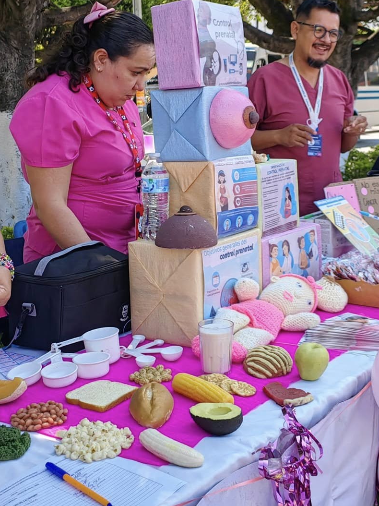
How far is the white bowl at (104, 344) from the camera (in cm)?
192.2
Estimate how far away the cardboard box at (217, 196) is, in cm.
218.4
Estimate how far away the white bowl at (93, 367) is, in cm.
182.9
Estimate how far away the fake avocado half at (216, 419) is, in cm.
151.8
